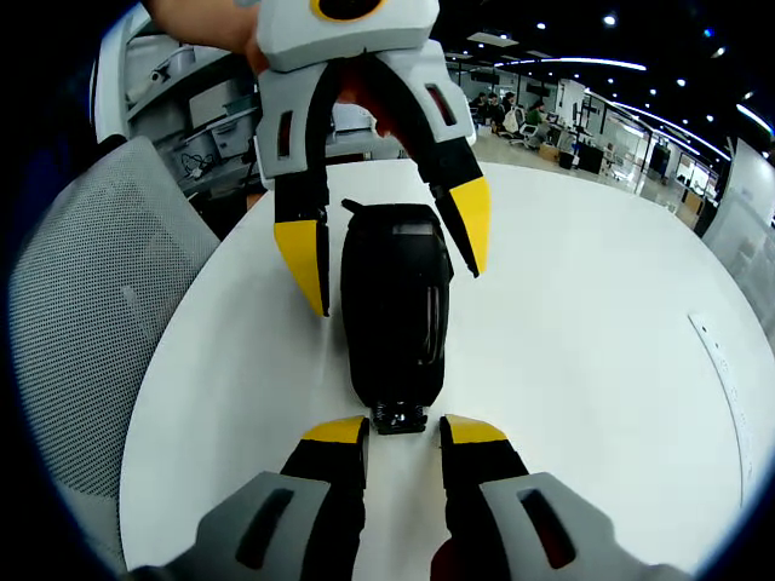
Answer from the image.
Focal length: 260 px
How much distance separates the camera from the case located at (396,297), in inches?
The case located at (396,297) sits about 3.9 inches away.
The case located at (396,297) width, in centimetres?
About 4.4 centimetres.
